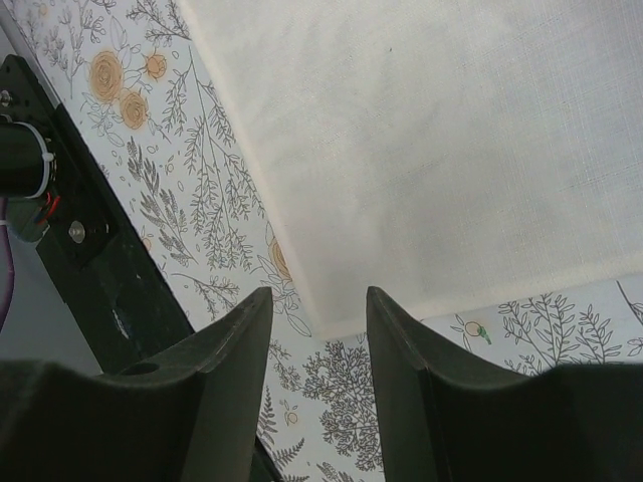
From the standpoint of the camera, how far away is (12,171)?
310 mm

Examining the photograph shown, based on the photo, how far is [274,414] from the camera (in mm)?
279

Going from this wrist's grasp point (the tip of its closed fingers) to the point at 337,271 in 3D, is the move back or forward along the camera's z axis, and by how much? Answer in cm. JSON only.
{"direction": "forward", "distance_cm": 9.3}

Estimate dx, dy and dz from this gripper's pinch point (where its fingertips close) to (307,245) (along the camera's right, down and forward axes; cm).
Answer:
(-0.7, -1.9, 9.9)

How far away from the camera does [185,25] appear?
0.27 meters

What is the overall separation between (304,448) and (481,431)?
9.91 inches

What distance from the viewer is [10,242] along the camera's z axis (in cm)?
40.6

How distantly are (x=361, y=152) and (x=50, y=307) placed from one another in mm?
354

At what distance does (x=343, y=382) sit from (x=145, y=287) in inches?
7.16

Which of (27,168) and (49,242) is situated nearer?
(27,168)

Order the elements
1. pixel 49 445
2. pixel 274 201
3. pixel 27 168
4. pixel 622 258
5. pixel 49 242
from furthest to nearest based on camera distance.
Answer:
pixel 49 242 → pixel 27 168 → pixel 274 201 → pixel 622 258 → pixel 49 445

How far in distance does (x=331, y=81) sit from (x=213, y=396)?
0.20 metres

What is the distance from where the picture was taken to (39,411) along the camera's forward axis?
0.03 meters

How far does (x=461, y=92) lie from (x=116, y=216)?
0.915ft

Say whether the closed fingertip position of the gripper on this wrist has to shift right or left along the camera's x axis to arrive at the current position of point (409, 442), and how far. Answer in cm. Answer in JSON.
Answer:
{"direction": "right", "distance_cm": 1.9}

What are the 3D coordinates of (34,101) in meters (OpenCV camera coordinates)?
(-0.256, -0.128, 0.347)

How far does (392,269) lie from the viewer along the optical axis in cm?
22.6

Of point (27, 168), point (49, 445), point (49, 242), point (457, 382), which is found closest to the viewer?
point (49, 445)

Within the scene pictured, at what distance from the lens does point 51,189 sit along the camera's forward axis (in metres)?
0.34

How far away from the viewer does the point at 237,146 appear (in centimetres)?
26.3

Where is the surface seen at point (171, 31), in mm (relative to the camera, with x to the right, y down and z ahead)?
(-106, -150, 275)

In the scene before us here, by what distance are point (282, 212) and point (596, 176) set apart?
6.63 inches

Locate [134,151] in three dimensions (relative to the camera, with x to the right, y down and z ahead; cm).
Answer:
(-14.7, -7.4, 30.7)

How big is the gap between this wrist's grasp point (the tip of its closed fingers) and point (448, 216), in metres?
0.10

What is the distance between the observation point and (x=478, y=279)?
20.6 centimetres

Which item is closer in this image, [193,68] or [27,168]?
[193,68]
